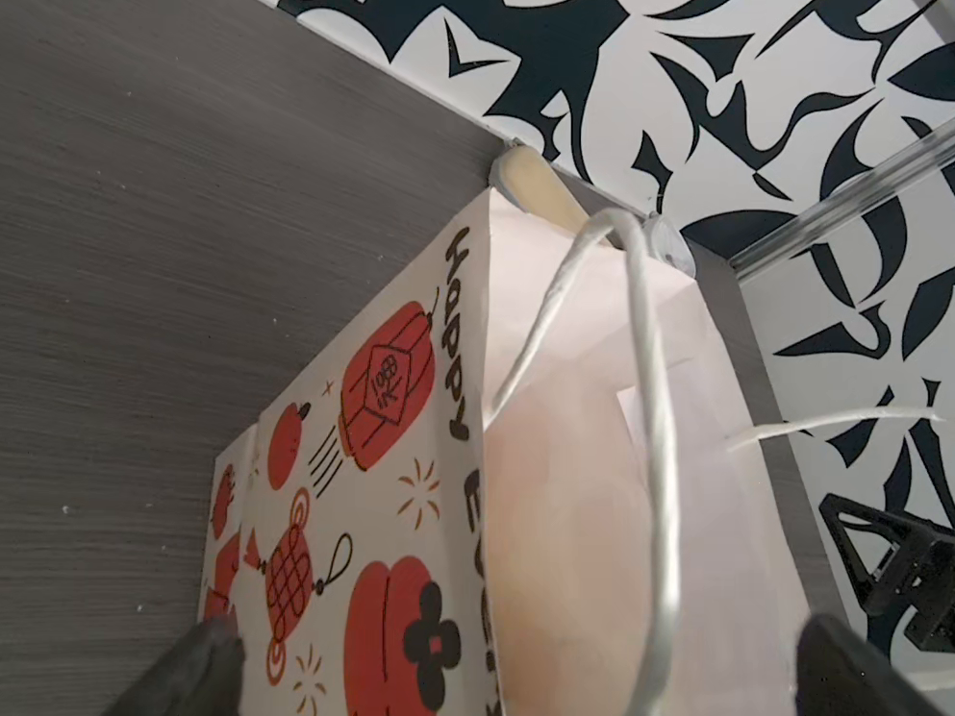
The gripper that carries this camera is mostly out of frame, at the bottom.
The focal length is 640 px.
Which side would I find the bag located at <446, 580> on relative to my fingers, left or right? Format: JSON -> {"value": "left"}
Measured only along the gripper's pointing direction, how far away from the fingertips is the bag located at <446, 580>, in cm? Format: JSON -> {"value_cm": 6.8}
